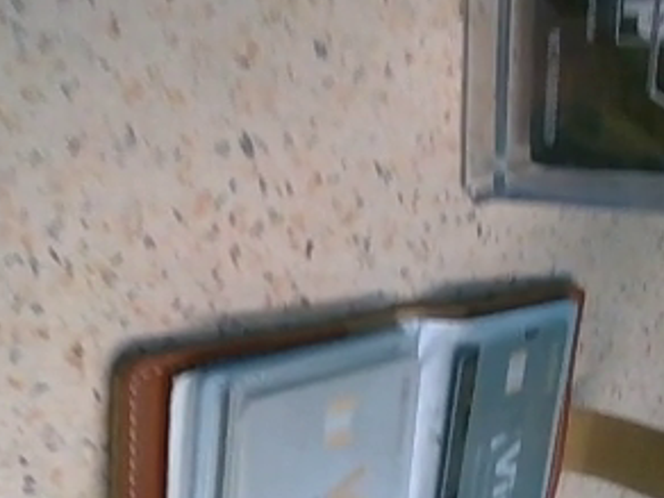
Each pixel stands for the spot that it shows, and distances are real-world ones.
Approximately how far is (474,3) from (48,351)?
128mm

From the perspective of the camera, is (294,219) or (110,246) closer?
(110,246)

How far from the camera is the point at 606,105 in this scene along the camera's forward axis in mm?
216

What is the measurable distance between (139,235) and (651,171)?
125mm

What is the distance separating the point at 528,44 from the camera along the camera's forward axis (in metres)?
0.221

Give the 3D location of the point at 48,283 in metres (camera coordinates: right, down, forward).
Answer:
(-0.049, 0.006, 0.151)

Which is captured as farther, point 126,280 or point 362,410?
point 362,410

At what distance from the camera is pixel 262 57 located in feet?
0.568

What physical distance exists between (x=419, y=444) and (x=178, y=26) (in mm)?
119

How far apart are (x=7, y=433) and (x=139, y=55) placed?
70mm

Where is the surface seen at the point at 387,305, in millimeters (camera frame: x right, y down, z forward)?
(13, 14, 216)

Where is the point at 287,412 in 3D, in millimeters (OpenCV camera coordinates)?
(-9, 33, 180)

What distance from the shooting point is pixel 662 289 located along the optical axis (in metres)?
0.318

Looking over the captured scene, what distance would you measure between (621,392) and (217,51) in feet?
0.690

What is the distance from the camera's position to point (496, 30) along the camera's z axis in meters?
0.221

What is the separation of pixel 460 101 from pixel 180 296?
0.290 feet

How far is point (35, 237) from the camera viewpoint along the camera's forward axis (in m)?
0.148

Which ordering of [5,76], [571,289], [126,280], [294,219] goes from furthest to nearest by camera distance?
[571,289], [294,219], [126,280], [5,76]

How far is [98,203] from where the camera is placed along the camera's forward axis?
0.508 ft

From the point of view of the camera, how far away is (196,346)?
6.88 inches

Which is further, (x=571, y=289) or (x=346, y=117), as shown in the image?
(x=571, y=289)

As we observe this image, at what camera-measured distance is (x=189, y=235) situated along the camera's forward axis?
170mm

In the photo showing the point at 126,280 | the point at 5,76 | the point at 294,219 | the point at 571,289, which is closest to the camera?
the point at 5,76
